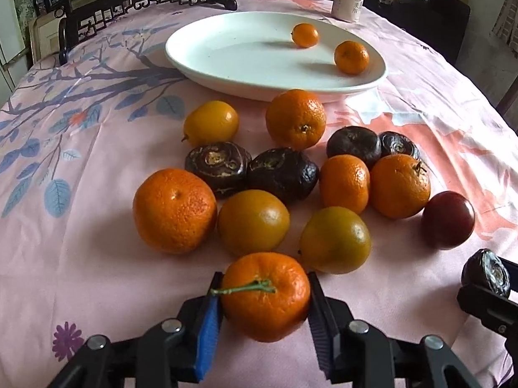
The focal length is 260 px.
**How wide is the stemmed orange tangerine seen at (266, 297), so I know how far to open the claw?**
3.7 cm.

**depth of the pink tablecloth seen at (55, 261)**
12.8 cm.

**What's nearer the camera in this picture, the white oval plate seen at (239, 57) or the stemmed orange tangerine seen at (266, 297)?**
The stemmed orange tangerine.

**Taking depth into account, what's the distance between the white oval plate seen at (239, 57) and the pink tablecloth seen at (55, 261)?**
27.9 cm.

